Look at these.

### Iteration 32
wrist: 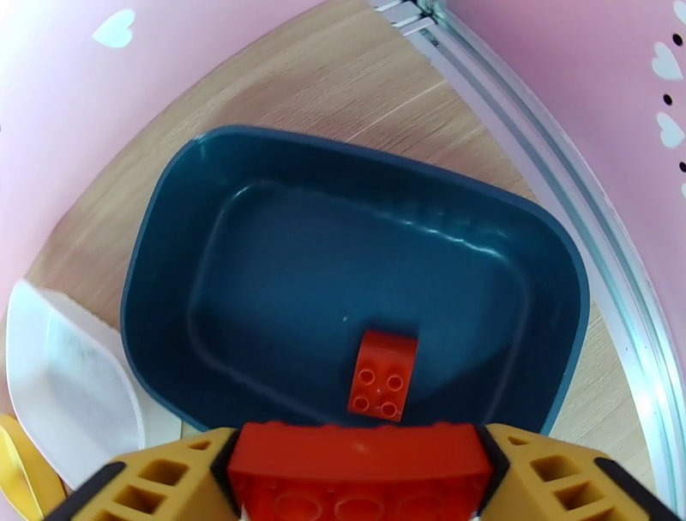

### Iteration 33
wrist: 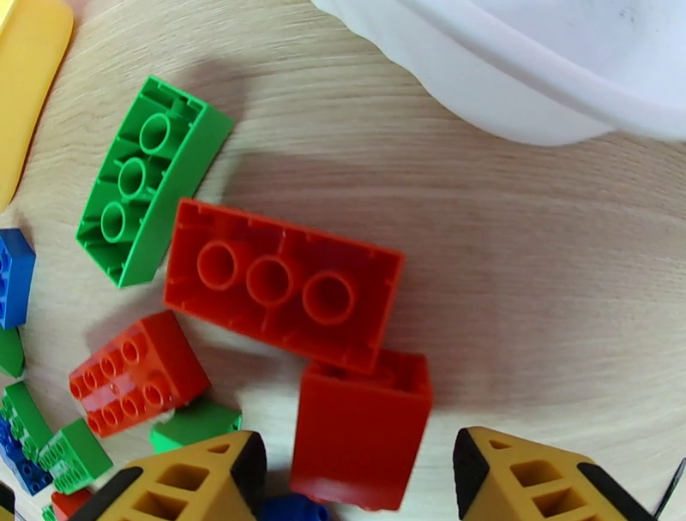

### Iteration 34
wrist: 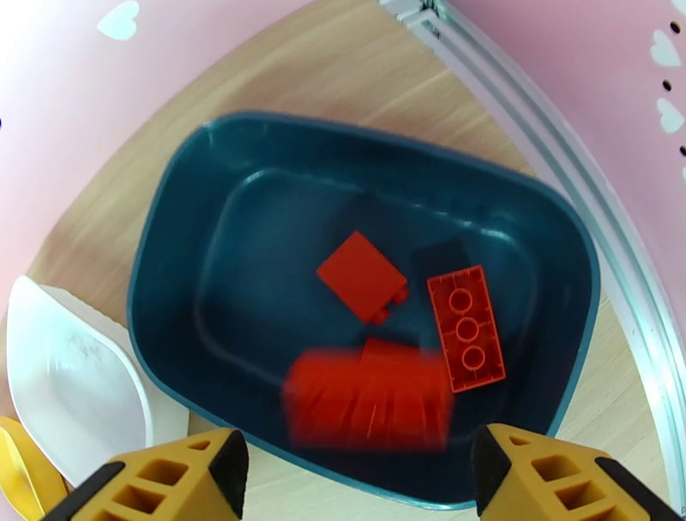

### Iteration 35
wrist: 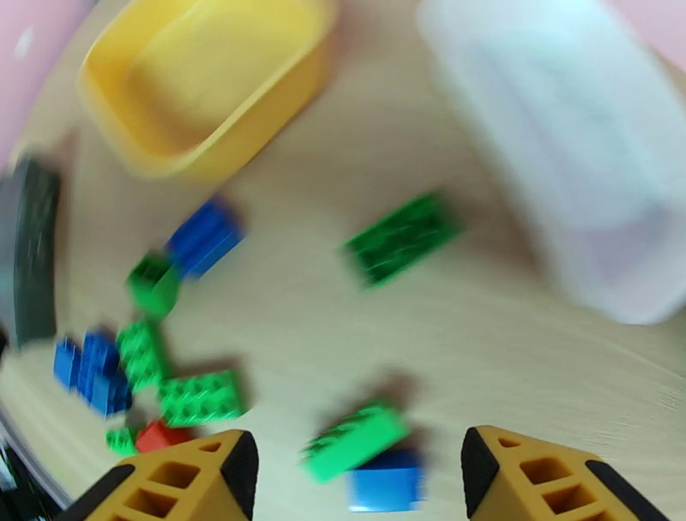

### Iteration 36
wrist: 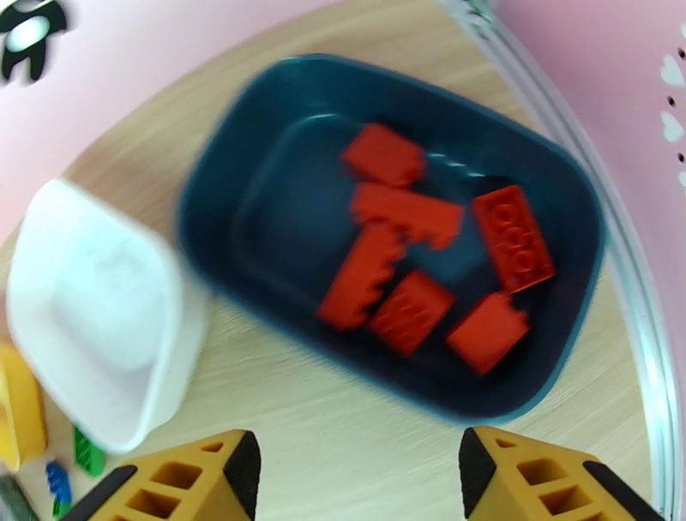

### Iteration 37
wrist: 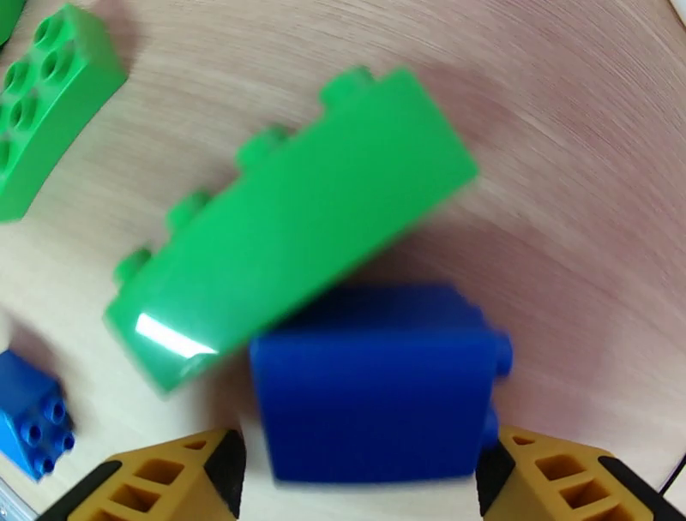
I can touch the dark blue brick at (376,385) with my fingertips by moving 0 cm to the right, 4 cm up and 2 cm back.
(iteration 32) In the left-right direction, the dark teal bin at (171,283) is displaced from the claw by 12 cm to the left.
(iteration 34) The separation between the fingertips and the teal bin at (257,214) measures 19 cm.
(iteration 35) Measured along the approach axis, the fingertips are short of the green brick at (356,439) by 7 cm.
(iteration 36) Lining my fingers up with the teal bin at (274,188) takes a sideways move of 6 cm to the left.
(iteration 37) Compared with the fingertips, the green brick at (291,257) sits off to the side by 1 cm to the left.
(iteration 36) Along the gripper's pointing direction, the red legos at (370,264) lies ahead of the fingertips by 13 cm.
